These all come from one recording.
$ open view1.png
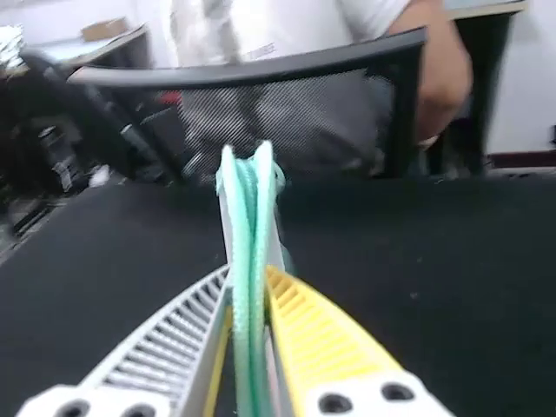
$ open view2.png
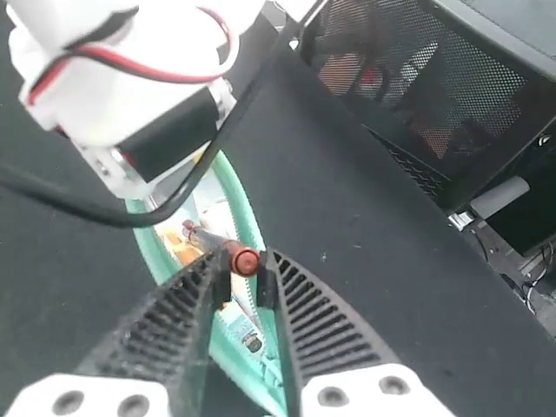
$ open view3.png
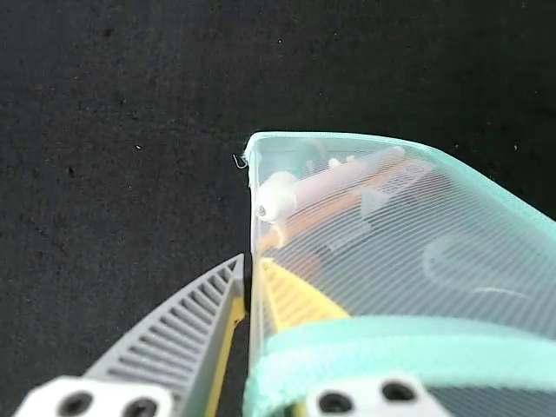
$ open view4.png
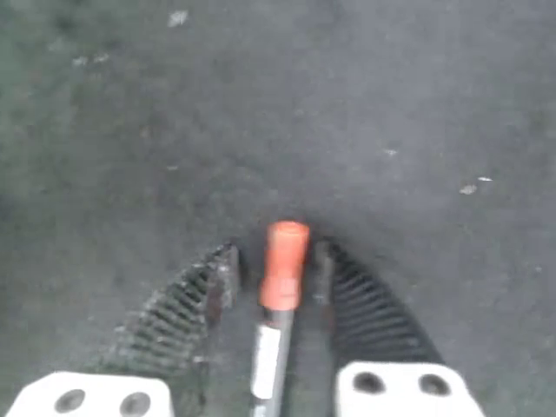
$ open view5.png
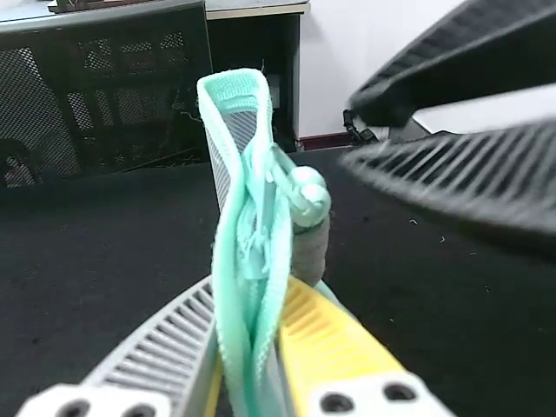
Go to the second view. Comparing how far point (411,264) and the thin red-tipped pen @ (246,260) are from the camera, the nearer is the thin red-tipped pen @ (246,260).
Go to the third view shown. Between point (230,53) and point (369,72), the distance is 8.1 centimeters.
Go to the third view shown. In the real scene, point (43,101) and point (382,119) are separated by 20.0 centimeters, point to point.
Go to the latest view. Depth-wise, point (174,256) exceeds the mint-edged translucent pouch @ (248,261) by 26.5 centimeters.
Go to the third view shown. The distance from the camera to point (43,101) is 23.1 centimeters.
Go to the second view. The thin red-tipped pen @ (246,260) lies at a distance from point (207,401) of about 20.1 centimeters.
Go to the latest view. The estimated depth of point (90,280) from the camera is 35.0 centimeters.
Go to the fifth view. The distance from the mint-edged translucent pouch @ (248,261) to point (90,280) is 29.4 centimeters.
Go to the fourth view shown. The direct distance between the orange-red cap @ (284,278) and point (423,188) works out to 4.7 centimeters.
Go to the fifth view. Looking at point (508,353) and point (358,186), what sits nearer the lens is point (508,353).
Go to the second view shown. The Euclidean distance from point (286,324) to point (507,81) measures 47.7 centimeters.
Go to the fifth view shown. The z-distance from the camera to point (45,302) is 33.2 centimeters.
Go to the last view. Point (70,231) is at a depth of 40.1 centimeters.
